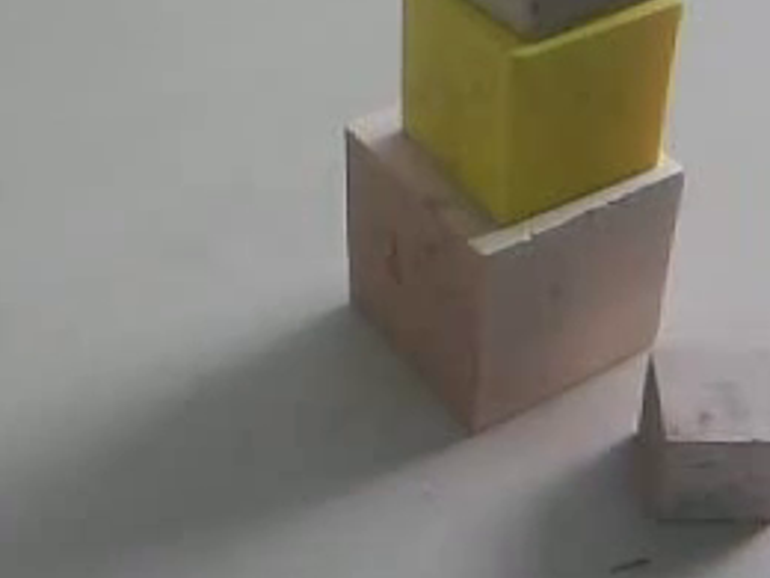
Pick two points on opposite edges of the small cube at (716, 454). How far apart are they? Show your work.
Real size ≈ 5.4 cm
Opposite edges: (714, 519), (722, 347)
Apparent size = √((722 − 714)² + (519 − 347)²) = 172 px
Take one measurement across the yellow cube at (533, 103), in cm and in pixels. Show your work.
Real size ≈ 8.0 cm
Opposite edges: (403, 89), (662, 117)
Apparent size = √((662 − 403)² + (117 − 89)²) = 261 px
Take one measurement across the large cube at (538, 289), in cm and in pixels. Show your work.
Real size ≈ 10.9 cm
Opposite edges: (350, 257), (659, 310)
Apparent size = √((659 − 350)² + (310 − 257)²) = 314 px
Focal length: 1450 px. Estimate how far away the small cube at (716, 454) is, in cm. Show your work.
Depth = focal length × real size / apparent size = 1450 × 5.4 / 172 = 45.5 cm
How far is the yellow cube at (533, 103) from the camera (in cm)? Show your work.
Depth = focal length × real size / apparent size = 1450 × 8.0 / 261 = 44.4 cm
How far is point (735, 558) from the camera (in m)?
0.452
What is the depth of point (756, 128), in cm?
61.5
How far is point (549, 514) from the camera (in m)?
0.464
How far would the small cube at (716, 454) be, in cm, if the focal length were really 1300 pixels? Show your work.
Depth = focal length × real size / apparent size = 1300 × 5.4 / 172 = 40.8 cm
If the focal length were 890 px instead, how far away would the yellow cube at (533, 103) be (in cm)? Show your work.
Depth = focal length × real size / apparent size = 890 × 8.0 / 261 = 27.3 cm
